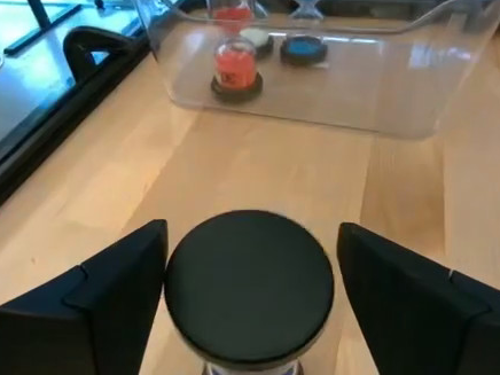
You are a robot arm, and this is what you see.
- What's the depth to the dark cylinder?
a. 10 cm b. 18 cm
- a.
